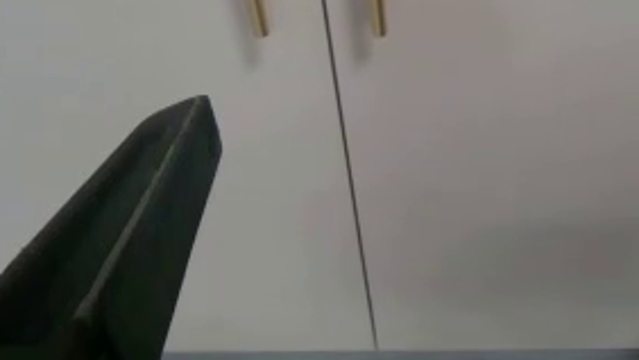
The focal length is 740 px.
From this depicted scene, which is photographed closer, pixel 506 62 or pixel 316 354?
pixel 506 62

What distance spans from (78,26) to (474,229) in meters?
0.353

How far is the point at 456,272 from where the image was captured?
692mm

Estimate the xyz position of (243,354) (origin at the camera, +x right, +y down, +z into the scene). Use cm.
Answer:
(-8.6, 20.4, 89.7)

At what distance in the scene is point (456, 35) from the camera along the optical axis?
493mm

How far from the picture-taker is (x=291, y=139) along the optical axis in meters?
0.582

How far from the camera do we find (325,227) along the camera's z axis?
0.657 meters

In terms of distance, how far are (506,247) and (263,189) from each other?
0.223 meters

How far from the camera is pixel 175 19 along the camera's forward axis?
0.511 meters

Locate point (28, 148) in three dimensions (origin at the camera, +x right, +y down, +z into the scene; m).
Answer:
(-0.226, -0.026, 0.620)

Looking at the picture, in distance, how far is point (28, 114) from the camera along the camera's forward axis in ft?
1.947

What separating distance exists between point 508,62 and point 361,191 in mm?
175

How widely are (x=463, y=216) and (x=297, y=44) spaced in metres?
0.220

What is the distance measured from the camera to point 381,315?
2.466 ft

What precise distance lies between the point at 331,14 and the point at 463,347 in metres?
0.435

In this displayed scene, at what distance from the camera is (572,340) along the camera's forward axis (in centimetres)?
75.9

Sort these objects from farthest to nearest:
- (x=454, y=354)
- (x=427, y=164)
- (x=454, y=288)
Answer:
(x=454, y=354), (x=454, y=288), (x=427, y=164)

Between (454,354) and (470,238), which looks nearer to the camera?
(470,238)

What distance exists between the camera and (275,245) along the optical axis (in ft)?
2.234

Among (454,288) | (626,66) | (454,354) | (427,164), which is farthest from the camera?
(454,354)

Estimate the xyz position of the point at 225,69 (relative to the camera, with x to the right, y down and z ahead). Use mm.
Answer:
(-65, -80, 538)

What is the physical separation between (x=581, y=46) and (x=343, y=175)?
21.8cm

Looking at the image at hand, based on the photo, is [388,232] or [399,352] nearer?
[388,232]
